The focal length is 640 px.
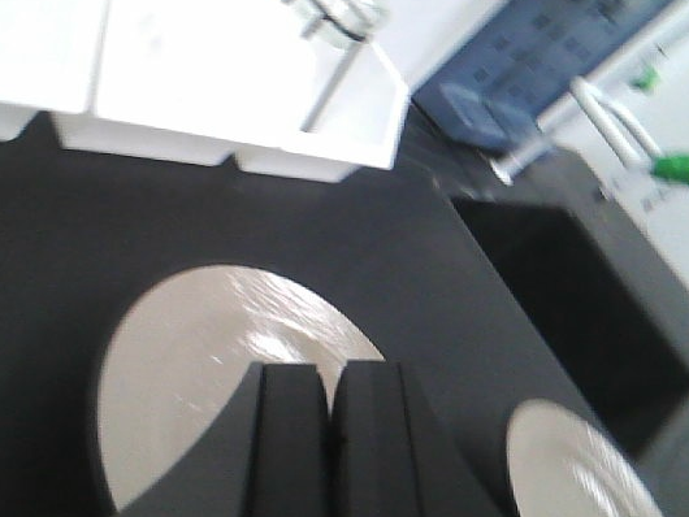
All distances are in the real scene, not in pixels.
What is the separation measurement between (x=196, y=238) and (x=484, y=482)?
300mm

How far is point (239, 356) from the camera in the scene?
1.220 ft

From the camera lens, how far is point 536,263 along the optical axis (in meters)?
1.223

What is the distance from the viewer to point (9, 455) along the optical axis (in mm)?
304

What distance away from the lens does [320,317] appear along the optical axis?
422mm

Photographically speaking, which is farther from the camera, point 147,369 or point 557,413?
point 557,413

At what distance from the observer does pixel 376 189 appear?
2.450 feet

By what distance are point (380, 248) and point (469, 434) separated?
208 mm

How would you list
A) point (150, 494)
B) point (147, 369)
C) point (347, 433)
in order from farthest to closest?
point (147, 369)
point (347, 433)
point (150, 494)

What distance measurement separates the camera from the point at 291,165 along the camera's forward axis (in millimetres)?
588

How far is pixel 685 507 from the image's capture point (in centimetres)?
75.7

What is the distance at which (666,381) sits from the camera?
1094 mm

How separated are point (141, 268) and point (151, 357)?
0.132 meters

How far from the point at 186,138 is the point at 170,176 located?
0.189 feet

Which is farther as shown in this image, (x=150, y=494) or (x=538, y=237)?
(x=538, y=237)

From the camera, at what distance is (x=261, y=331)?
1.283ft

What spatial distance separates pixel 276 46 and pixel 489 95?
55.1 cm

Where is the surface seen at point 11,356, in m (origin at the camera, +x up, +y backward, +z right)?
(-0.051, -0.333, -0.172)

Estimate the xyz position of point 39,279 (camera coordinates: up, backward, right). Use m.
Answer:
(-0.012, -0.373, -0.177)

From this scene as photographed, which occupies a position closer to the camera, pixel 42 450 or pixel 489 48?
pixel 42 450

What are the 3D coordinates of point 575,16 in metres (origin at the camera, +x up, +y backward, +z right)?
(0.356, -0.950, 0.337)

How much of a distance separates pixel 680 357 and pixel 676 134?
597 mm

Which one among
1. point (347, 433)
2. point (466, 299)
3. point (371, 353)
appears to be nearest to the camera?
point (347, 433)
